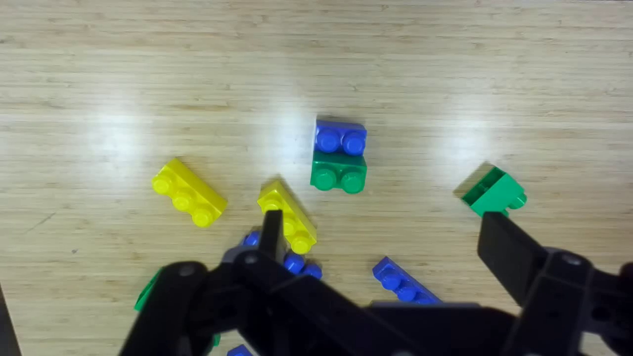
Measuring each object's horizontal distance from the right edge of the image, which is farther, the blue building block seen at [398, 282] or the yellow brick seen at [176, 183]? the yellow brick
Is the yellow brick seen at [176, 183]'s center x pixel coordinate less than the blue building block seen at [398, 282]'s? yes
